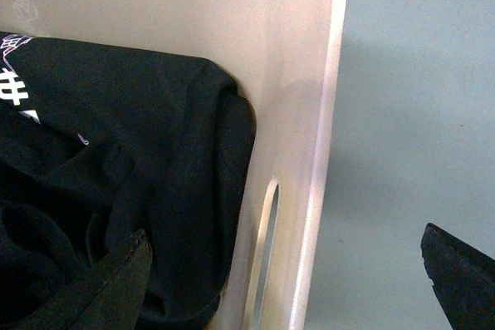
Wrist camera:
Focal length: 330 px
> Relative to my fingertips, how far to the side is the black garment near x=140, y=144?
left by 0.078 metres
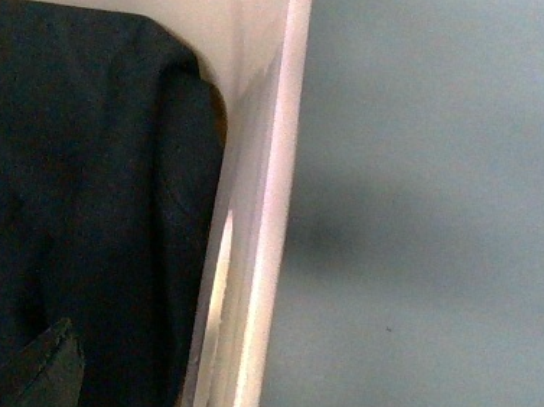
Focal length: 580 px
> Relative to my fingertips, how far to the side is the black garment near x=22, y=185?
left by 0.094 metres
